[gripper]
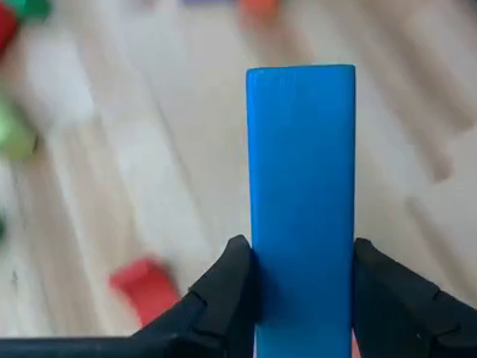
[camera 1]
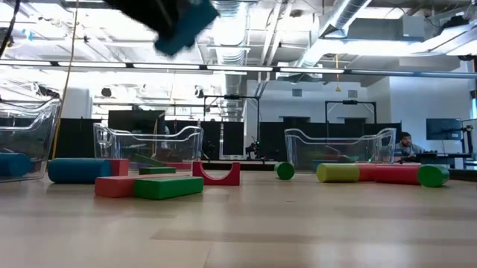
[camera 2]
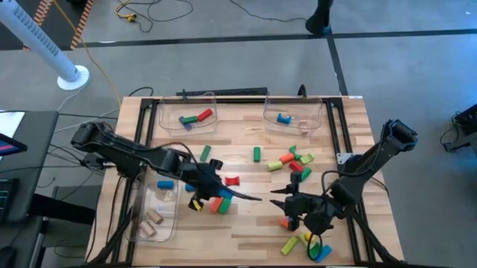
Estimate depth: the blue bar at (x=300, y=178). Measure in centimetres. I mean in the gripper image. 9.0 cm
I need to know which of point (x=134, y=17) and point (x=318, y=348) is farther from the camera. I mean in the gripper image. point (x=134, y=17)
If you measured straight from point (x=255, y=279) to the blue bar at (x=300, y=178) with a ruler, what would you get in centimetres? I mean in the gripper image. 2.6 cm
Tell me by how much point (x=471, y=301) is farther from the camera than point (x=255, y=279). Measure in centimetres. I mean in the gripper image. 14.7 cm
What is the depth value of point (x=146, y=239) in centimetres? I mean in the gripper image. 28.3 cm
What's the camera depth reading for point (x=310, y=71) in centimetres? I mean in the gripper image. 8.8 cm
